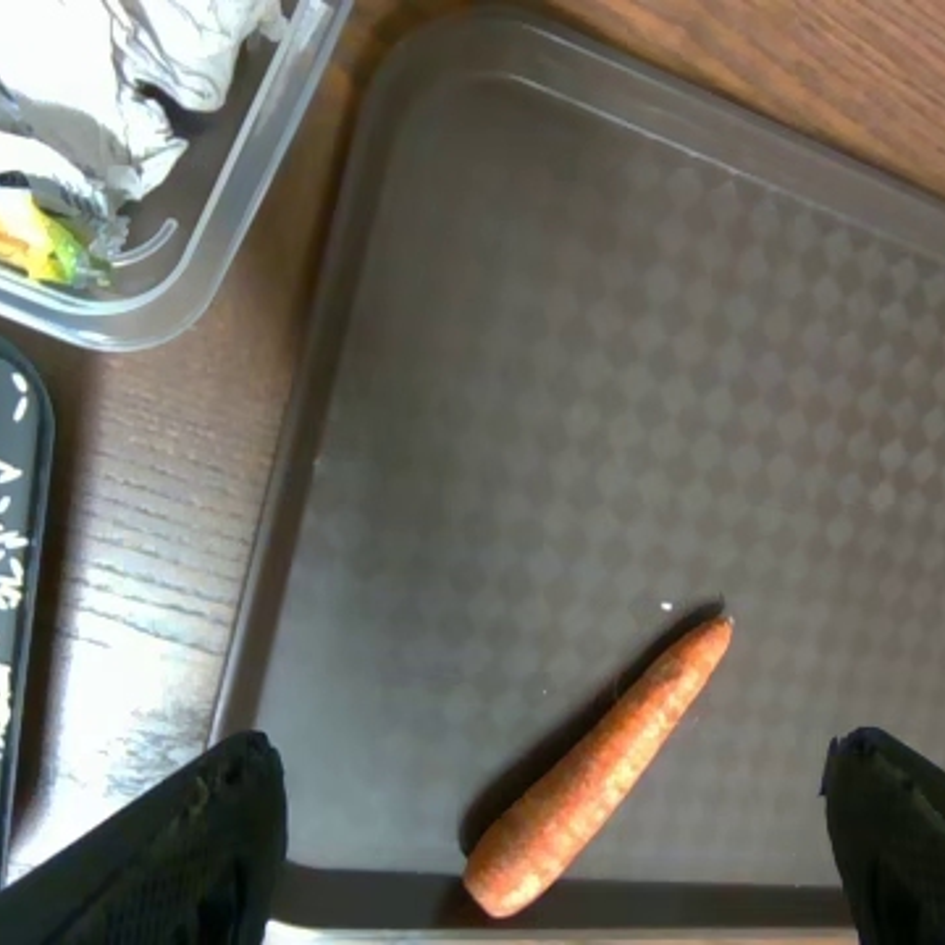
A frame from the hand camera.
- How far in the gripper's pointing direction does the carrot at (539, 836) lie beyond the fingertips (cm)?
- Approximately 13.3 cm
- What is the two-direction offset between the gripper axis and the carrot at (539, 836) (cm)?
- 0.3 cm left, then 16.4 cm down
